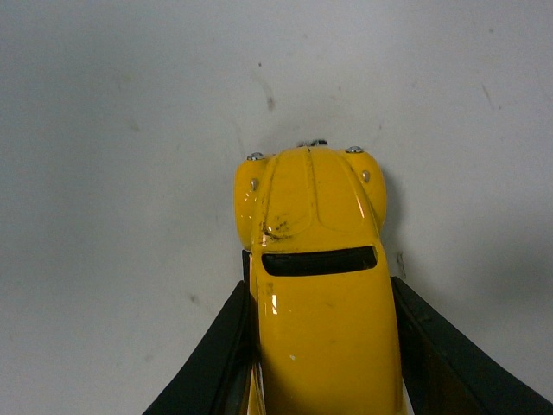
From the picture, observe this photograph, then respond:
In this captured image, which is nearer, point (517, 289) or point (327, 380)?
point (327, 380)

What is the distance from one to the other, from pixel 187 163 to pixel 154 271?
41 mm

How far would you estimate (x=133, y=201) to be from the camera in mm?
126

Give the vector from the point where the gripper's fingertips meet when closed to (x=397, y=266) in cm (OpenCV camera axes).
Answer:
(3.6, -0.3, 2.4)

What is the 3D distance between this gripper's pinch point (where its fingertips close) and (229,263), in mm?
33

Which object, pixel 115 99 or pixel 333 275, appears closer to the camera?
pixel 333 275

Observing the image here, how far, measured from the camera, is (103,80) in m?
0.136

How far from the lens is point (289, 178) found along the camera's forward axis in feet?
0.317

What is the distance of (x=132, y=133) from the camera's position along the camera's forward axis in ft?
0.430

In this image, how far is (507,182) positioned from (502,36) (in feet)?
0.203

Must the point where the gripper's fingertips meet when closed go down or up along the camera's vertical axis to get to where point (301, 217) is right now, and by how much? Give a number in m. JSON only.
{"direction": "up", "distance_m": 0.021}

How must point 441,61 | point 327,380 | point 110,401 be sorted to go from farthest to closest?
point 441,61 → point 110,401 → point 327,380

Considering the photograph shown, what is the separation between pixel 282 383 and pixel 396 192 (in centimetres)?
8.2

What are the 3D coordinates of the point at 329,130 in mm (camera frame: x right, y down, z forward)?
(20, -31, 132)

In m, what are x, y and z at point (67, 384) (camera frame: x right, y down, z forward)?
(-0.070, 0.058, 0.115)

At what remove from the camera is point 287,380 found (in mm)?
75

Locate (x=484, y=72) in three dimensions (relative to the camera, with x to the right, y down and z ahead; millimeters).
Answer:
(84, -56, 138)

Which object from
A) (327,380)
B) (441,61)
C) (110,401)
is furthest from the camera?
(441,61)

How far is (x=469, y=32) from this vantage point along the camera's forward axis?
0.461 feet

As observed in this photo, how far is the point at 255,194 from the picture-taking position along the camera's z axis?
10.1cm

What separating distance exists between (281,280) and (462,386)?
0.139 feet

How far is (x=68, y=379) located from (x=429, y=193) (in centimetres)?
14.3

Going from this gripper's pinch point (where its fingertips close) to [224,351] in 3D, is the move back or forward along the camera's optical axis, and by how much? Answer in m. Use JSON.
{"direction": "back", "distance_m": 0.029}

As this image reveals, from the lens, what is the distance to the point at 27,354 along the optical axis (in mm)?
116

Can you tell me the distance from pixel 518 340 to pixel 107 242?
0.152m

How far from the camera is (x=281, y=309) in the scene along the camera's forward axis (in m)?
0.081

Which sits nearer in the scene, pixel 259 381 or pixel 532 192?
pixel 259 381
